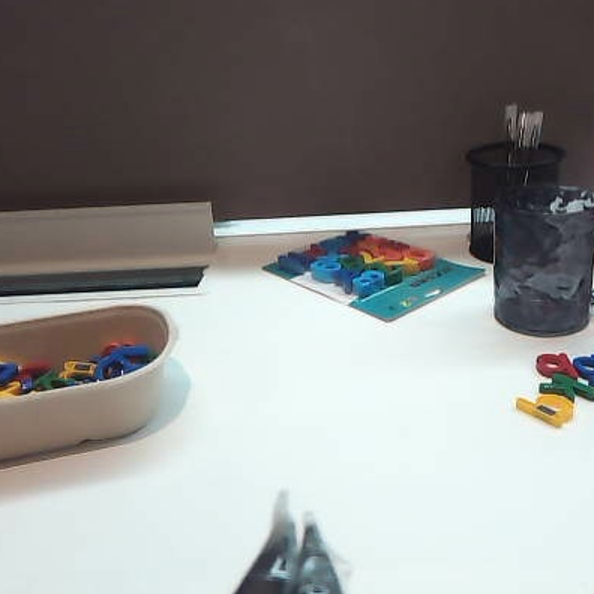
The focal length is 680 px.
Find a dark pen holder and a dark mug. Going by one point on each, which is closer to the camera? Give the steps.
Dark pen holder: pixel (498, 165), depth ~ 61.1 cm
Dark mug: pixel (546, 224), depth ~ 47.0 cm
Comparison: 47.0 < 61.1
Closer: dark mug
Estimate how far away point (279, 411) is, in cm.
43.5
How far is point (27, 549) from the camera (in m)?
0.336
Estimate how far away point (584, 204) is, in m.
0.492
